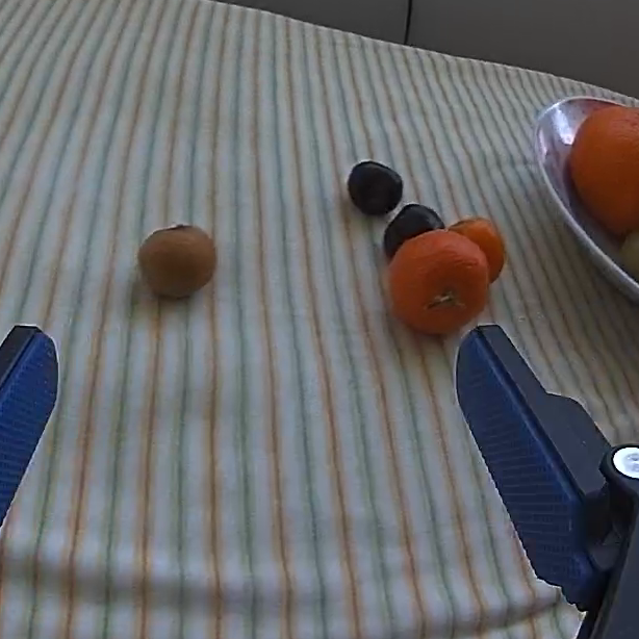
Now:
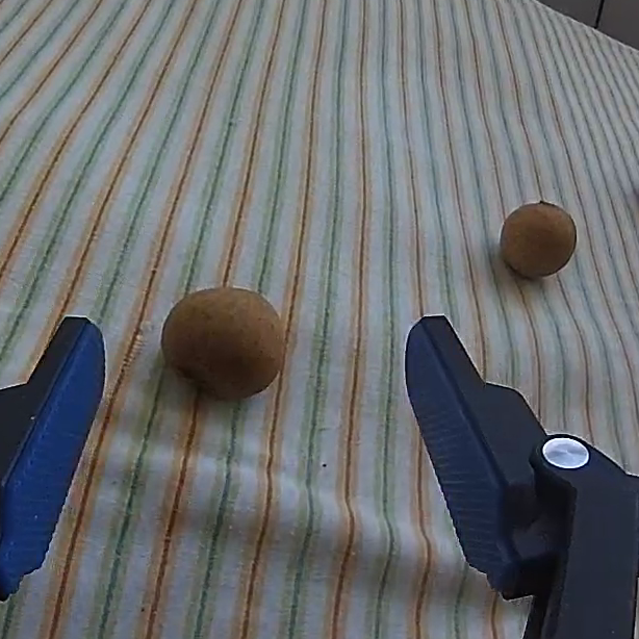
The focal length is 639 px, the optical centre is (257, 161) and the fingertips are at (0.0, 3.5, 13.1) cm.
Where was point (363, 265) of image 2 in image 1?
out of view
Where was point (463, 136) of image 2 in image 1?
[139, 171]
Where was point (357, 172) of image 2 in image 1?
[12, 221]
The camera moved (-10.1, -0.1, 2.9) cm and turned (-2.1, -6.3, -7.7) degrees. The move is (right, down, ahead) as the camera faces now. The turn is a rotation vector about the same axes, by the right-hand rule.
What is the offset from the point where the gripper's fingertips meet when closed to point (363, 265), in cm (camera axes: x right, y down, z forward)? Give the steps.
In image 1: out of view, so can't triangulate
Depth ≈ 18.1 cm
Right of the camera = (x − centre x) × depth ÷ focal length = (363 − 257) × 18.1 ÷ 639 = 3.0 cm
Down from the camera = (y − centre y) × depth ÷ focal length = (265 − 161) × 18.1 ÷ 639 = 2.9 cm
Offset = (right, down, depth) − fingertips = (3.0, 2.9, 18.1) − (0.0, 3.5, 13.1) = (3.0, -0.6, 5.0) cm
If I closed now, would that point be between the fingertips? no
